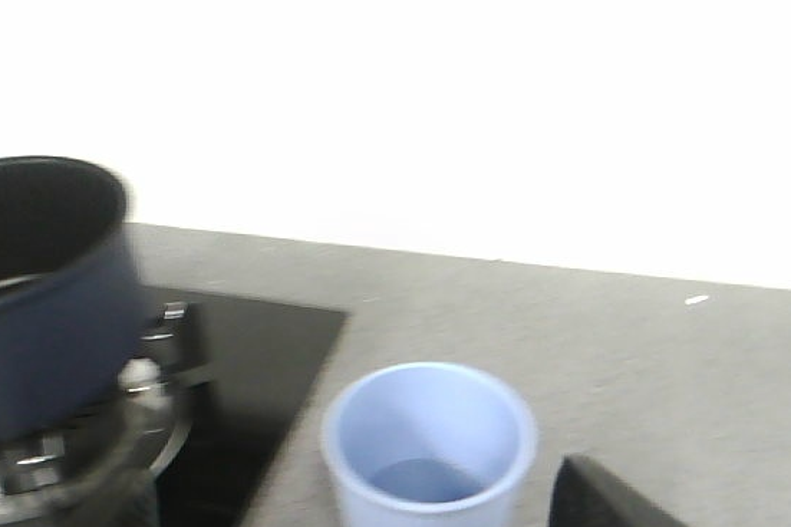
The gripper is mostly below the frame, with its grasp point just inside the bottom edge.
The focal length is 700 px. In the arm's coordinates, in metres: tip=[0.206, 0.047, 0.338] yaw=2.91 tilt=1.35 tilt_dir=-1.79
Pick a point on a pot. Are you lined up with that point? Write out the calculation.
Pot: pixel (9, 338)
Spot straight below the gripper: below the image
Error right in the image: about -0.158 m
Error up in the image: about 0.183 m
Image right, in the arm's axes = (cos(yaw), sin(yaw)) = (cos(2.91), sin(2.91)) = (-0.973, 0.230)
Image up, in the arm's axes = (-sin(yaw), cos(yaw)) = (-0.230, -0.973)
Move = error right * image right + error up * image up = -0.158 * (-0.973, 0.230) + 0.183 * (-0.230, -0.973) = (0.112, -0.214) m
New position = tip + move = (0.206, 0.047) + (0.112, -0.214) = (0.318, -0.167) m
Length of the move = sqrt(0.112^2 + (-0.214)^2) = 0.242 m
Lined up (within 0.02 m)? 0.242 >= 0.02, so no
